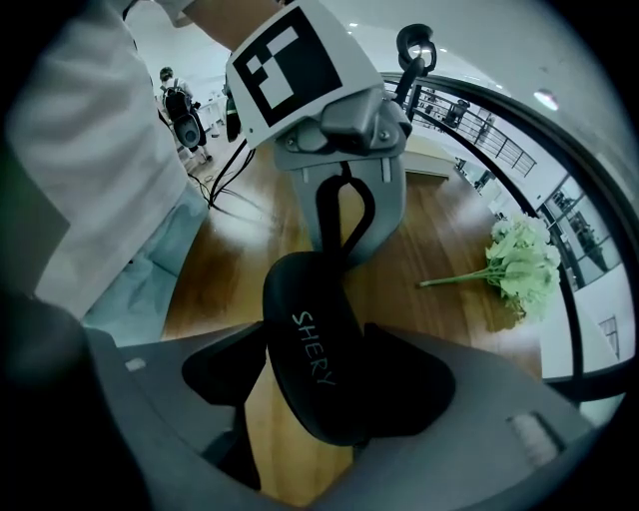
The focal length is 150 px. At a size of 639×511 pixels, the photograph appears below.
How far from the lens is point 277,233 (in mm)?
195

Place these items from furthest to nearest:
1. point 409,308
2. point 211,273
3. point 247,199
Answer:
point 247,199 → point 211,273 → point 409,308

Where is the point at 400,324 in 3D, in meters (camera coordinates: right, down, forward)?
(0.086, 0.077, 0.135)

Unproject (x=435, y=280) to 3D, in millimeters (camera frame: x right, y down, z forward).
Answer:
(142, 36, 152)

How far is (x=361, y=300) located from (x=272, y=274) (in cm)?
9.6

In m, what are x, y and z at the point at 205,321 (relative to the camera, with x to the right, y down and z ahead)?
(-0.124, 0.078, 0.135)

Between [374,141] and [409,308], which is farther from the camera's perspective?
[409,308]

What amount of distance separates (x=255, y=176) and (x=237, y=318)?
25.8 cm

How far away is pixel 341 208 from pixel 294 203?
2.89 inches

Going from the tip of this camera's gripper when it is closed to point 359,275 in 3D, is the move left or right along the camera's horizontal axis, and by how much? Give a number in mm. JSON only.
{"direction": "right", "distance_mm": 55}

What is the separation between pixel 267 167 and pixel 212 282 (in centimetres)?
25.0

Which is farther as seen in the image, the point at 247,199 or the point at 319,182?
the point at 247,199

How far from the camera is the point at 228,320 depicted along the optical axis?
137 millimetres

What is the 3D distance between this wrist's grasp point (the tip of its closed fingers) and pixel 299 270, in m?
0.039

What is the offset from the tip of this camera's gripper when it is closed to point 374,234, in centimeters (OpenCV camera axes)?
(5.1, -6.6, 0.4)

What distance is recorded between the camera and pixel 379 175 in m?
0.088

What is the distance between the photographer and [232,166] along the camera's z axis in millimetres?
300

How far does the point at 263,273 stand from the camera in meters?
0.165

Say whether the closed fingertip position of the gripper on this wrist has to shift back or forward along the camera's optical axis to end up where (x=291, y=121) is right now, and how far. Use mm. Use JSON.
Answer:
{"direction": "back", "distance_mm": 38}

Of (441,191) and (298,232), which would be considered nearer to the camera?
(298,232)

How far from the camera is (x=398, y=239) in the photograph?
7.43 inches

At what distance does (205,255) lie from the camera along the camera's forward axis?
17.8cm

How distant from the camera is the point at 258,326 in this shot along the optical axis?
0.086 m

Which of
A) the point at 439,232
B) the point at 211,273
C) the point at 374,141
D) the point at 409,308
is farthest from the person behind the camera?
the point at 439,232

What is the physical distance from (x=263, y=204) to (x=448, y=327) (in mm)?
302

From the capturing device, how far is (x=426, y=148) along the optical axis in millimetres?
256

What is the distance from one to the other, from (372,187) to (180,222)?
244 millimetres
